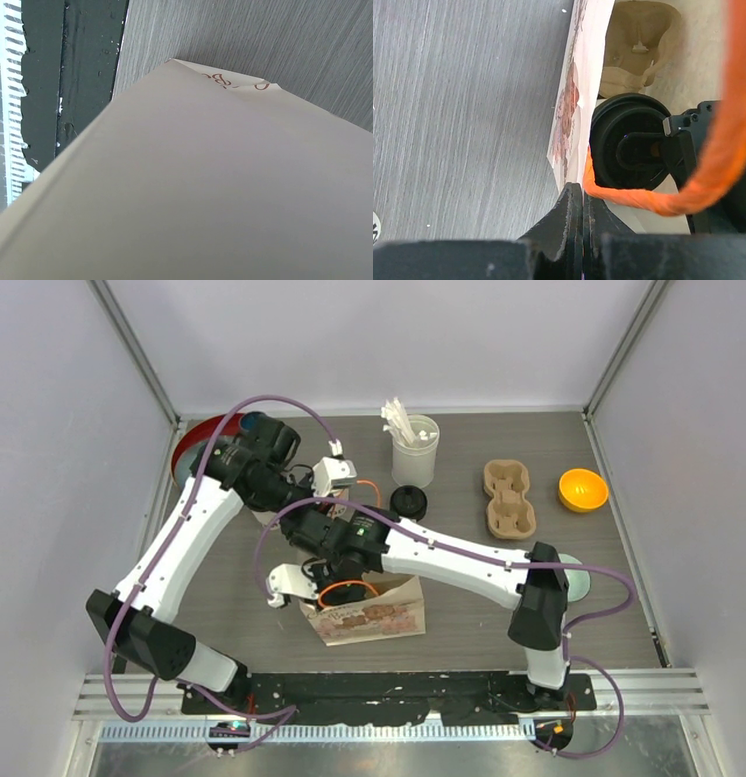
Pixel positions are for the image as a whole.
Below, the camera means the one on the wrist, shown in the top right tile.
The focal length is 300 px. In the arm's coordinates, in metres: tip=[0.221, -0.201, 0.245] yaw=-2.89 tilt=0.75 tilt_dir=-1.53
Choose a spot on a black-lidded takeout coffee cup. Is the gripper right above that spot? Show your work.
Black-lidded takeout coffee cup: at (621, 141)
Spot straight below the gripper: (548, 141)
Gap right in the image ~ 0.046 m
Gap up in the image ~ 0.015 m
Image right, in the arm's axes = (cos(yaw), sin(yaw)) = (cos(-2.89), sin(-2.89)) = (-0.969, -0.249)
Image up, in the arm's axes = (-sin(yaw), cos(yaw)) = (0.249, -0.969)
Move = gap right * image right + gap up * image up = 0.046 * (-0.969, -0.249) + 0.015 * (0.249, -0.969) = (-0.041, -0.026) m
Target = tip + move = (0.221, -0.201) + (-0.041, -0.026) = (0.180, -0.227) m
Length of the move = sqrt((-0.041)**2 + (-0.026)**2) = 0.049 m
Lined up (within 0.02 m)? 0.049 >= 0.02, so no
